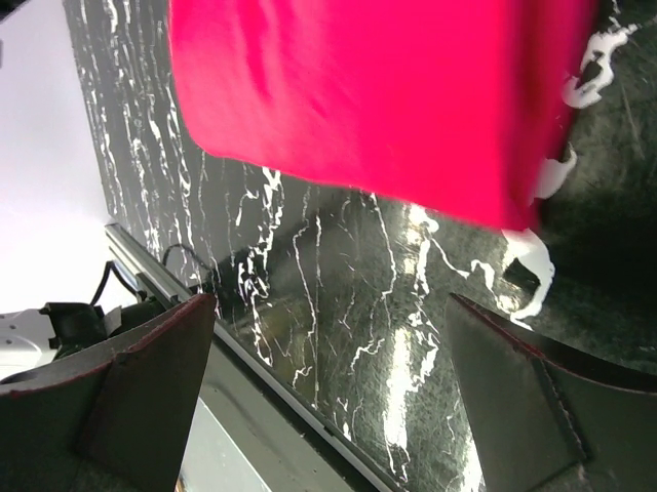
Q: From the jaws, how far left or right is the pink cloth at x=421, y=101? No need to be exact.
A: It comes to 34 mm to the right.
Q: How far must you still advance to be level with the pink cloth? No need to be exact.
A: Estimated 54 mm.
